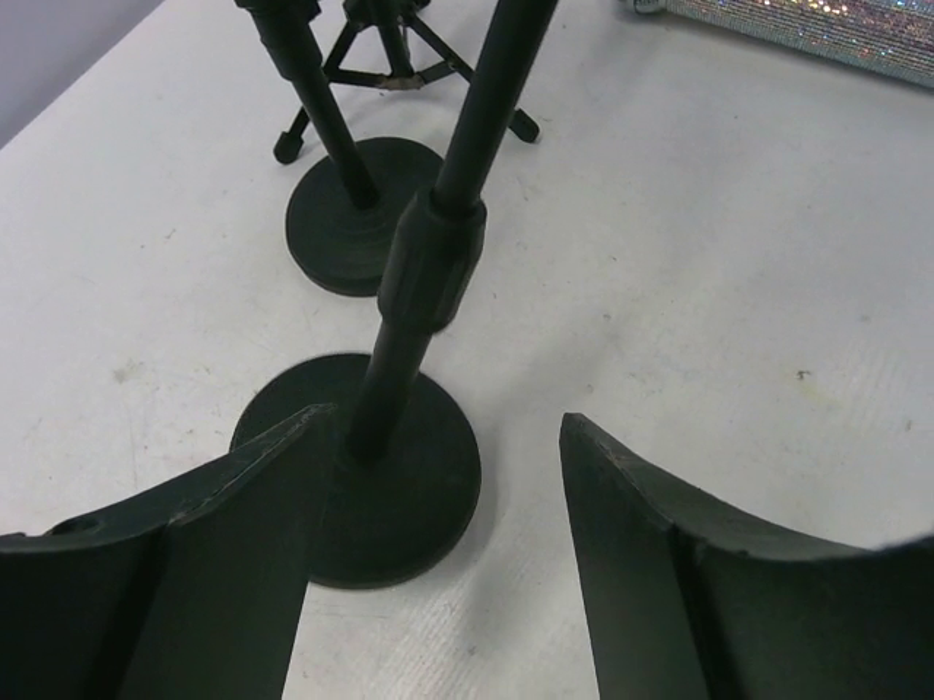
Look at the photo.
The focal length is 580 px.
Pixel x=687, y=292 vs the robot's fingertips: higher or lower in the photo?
higher
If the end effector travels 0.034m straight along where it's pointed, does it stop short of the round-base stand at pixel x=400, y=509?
nope
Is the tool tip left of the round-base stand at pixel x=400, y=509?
nope
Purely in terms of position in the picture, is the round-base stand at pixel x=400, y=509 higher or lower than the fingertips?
lower
